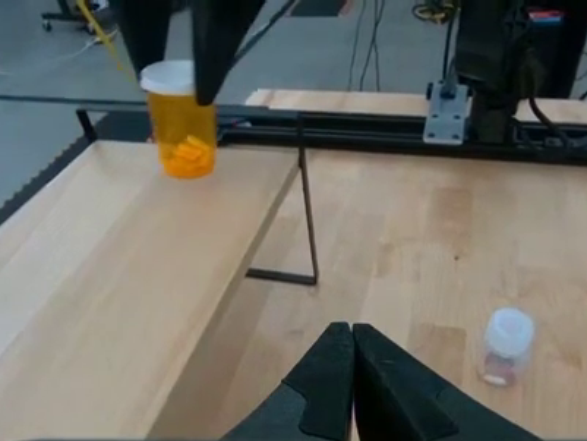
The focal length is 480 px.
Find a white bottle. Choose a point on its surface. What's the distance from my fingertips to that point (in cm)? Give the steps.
Where the fingertips would meet: pixel (352, 351), depth ~ 11.0 cm
White bottle: pixel (511, 328), depth ~ 34.8 cm
Forward = object depth - fingertip depth = 34.8 - 11.0 = 23.8 cm
Right of the fingertips ~ 14.0 cm
Down from the fingertips ~ 2.6 cm
Straight-line distance = sqrt(forward**2 + right**2 + down**2) = sqrt(23.8**2 + 14.0**2 + 2.6**2) = 27.7 cm
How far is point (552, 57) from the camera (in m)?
1.57
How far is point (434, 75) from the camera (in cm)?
267.3
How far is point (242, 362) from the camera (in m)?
0.42
